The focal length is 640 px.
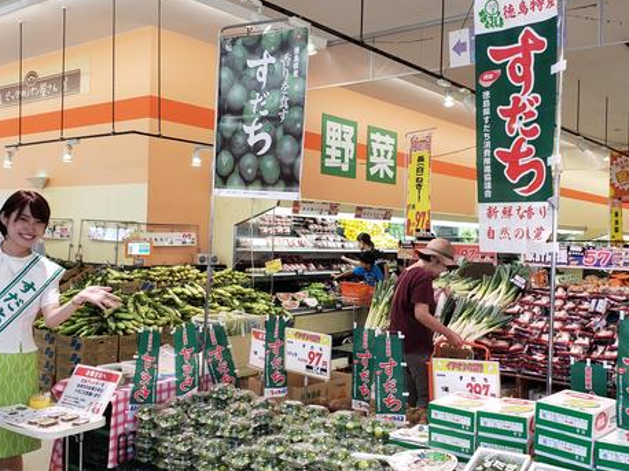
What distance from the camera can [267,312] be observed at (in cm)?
740

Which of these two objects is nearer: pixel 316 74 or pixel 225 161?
pixel 225 161

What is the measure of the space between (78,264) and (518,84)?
7469 millimetres

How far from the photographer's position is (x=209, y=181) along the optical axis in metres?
10.3

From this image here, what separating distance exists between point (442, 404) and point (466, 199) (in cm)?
1434

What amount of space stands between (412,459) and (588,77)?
10.9 metres

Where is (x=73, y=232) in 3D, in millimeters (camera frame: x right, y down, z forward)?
(-3884, -43, 10434)

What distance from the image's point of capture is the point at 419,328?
499 cm

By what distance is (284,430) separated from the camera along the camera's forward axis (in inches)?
112

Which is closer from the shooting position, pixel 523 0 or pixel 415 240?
pixel 523 0

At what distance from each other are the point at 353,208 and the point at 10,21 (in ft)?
20.8

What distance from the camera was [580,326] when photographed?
4.83 meters

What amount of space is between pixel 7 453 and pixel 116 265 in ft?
20.2

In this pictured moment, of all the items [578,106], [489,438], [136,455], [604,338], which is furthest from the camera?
[578,106]

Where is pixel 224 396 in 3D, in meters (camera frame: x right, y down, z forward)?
(-0.46, 0.82, 3.28)

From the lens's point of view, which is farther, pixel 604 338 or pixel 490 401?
pixel 604 338

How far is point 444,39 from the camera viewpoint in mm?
9354

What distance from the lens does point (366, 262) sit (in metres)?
9.68

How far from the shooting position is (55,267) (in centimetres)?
349

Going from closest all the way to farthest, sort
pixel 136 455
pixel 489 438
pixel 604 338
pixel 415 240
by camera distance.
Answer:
pixel 489 438 < pixel 136 455 < pixel 604 338 < pixel 415 240

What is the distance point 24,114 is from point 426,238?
7.68m

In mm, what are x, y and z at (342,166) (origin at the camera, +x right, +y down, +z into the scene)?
(542, -1314, 12267)

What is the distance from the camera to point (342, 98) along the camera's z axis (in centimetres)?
1236
